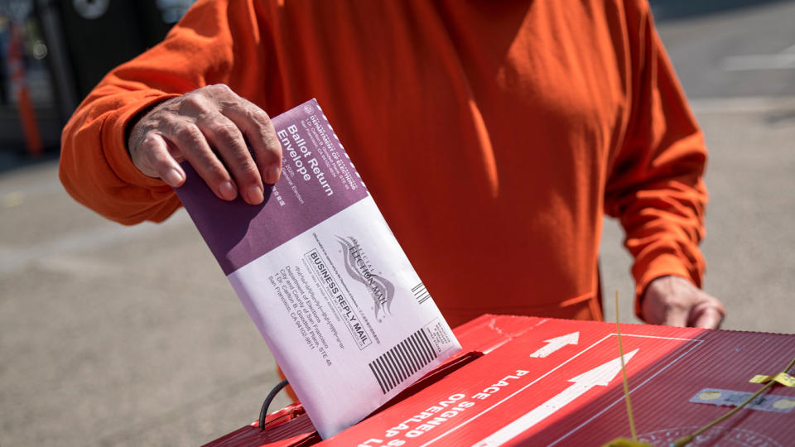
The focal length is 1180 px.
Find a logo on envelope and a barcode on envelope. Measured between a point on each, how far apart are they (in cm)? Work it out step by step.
Logo on envelope: pixel (367, 276), depth ~ 94.2 cm
Barcode on envelope: pixel (402, 361), depth ~ 94.5 cm
Gap in the image plane ~ 7.4 cm
Depth gap = 94.5 - 94.2 = 0.3 cm
Total distance = sqrt(gap in the image plane**2 + depth gap**2) = sqrt(7.4**2 + 0.3**2) = 7.4 cm
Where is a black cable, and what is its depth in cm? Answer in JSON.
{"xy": [269, 401], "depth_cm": 95.8}
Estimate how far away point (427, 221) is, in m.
1.281
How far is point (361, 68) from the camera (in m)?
1.268
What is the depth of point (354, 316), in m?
0.930
